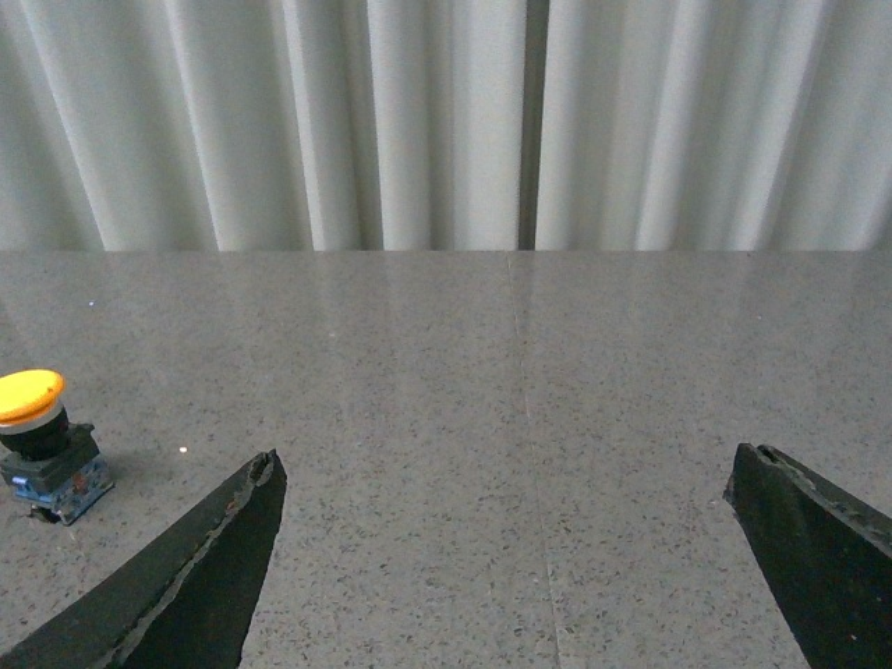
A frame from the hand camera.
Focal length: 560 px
Camera-to-yellow cap range? (Unit: mm) Number only.

277

What direction, left or right, puts the gripper in line with the yellow cap?

left

